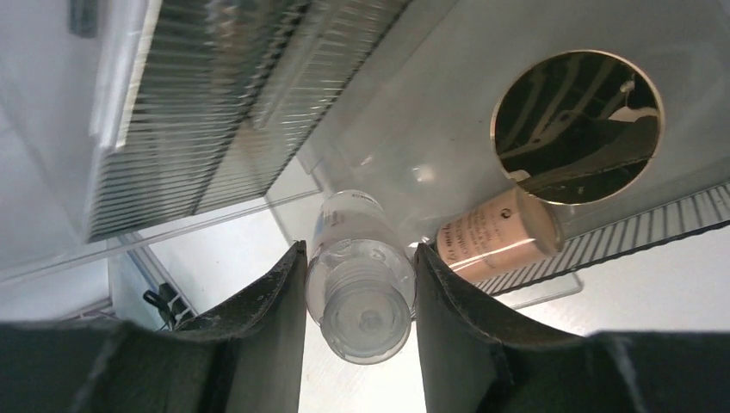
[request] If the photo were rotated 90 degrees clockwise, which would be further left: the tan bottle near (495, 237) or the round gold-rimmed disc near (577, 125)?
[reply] the tan bottle
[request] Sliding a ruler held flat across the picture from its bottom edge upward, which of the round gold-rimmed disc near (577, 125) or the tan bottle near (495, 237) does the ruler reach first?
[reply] the tan bottle
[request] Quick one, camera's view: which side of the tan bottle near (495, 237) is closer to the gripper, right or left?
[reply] left
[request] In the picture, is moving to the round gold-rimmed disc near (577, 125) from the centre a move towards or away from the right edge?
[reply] towards
